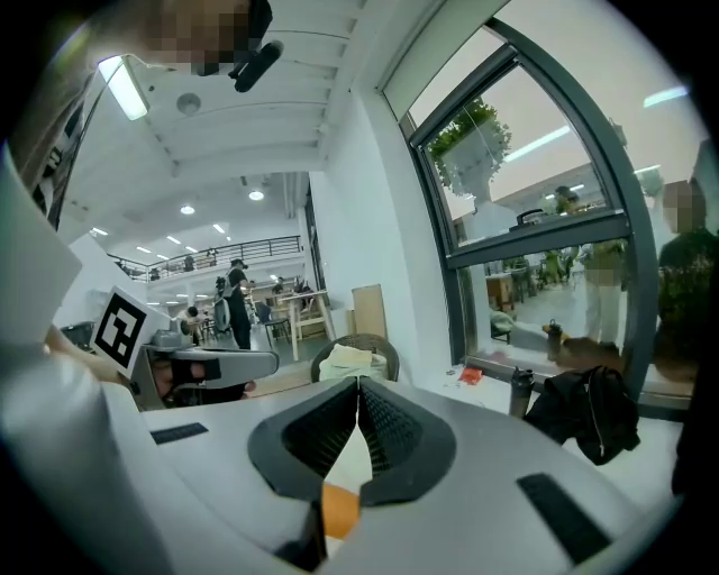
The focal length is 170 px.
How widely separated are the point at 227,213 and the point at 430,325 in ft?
22.474

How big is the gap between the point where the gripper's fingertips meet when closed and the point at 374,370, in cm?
88.5

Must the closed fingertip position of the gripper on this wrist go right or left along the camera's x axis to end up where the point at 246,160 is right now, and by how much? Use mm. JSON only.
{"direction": "left", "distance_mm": 1359}

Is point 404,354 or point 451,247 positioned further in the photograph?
point 404,354

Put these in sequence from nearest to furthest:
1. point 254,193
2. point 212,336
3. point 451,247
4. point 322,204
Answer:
point 451,247 < point 322,204 < point 212,336 < point 254,193

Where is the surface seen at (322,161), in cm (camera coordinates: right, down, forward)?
(-47.5, -169.9, 185.3)

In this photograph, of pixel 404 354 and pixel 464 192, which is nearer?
pixel 464 192

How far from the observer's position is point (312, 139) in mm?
1665

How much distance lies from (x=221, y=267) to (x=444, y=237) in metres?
6.991

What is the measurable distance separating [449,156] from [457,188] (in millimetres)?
203

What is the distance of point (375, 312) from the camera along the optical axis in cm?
130.0

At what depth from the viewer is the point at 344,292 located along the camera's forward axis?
2059mm

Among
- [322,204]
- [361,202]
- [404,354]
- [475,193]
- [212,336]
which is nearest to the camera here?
[475,193]

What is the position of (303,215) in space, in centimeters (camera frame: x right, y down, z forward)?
(-205.3, -283.9, 576.6)

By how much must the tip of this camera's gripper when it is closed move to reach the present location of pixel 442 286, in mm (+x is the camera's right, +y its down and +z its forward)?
(485, -82, 820)

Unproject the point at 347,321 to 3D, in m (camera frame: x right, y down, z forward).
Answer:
(-0.138, 0.345, 1.939)

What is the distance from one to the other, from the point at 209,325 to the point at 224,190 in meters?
4.344

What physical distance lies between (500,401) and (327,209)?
2.513 m

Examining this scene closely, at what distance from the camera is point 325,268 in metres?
2.952

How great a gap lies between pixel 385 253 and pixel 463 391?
0.881 metres

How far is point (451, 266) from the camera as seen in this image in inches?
36.09

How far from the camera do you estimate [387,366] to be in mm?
983

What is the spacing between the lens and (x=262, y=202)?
16.757ft

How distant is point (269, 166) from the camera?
64.19 inches

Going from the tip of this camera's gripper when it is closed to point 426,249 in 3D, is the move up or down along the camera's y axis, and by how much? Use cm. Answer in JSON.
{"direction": "up", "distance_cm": 29.0}

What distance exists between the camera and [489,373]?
74.9cm

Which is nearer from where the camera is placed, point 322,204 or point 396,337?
point 396,337
